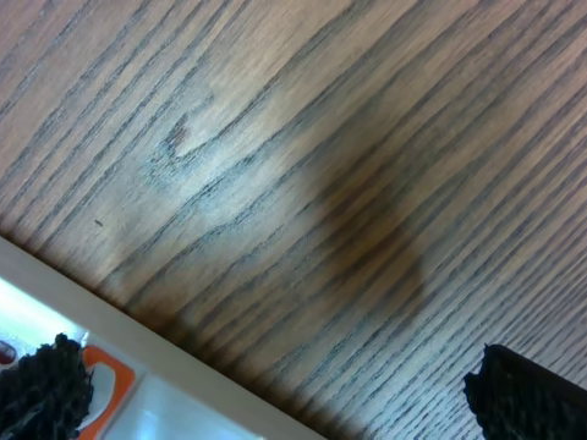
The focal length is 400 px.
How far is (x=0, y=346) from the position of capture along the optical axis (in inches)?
3.78

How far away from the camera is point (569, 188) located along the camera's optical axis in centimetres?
11.6

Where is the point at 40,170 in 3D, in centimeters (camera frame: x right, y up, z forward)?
(-7.4, 1.5, 11.5)

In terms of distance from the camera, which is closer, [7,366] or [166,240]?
[7,366]

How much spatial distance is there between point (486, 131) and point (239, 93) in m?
0.072

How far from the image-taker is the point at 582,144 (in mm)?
114

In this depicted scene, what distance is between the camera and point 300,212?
11.7 cm

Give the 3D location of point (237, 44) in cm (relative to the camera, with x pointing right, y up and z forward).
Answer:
(-1.6, 4.9, 11.1)

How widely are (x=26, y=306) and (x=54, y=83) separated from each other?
0.205ft

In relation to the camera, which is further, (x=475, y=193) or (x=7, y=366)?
(x=475, y=193)

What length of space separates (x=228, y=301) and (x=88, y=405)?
4.4cm

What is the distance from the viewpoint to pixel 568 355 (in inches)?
4.83

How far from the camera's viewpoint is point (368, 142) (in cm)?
11.4

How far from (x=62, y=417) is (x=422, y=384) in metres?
0.099

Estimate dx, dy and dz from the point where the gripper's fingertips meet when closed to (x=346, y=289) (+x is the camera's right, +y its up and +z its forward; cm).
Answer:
(1.7, 1.3, 2.5)

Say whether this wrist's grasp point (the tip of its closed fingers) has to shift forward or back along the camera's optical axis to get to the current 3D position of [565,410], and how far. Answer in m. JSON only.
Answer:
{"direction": "back", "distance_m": 0.027}

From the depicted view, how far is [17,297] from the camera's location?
10.0 centimetres

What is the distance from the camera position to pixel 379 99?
0.370 feet

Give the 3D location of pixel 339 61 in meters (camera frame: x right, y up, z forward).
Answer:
(0.013, 0.045, 0.111)

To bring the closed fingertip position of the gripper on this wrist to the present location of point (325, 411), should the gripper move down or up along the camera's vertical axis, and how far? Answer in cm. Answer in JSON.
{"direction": "down", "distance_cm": 2.6}

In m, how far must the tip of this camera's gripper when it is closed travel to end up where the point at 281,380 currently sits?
0.033

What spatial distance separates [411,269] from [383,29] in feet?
0.227

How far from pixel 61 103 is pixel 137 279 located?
56 millimetres

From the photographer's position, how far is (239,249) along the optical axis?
4.66 inches
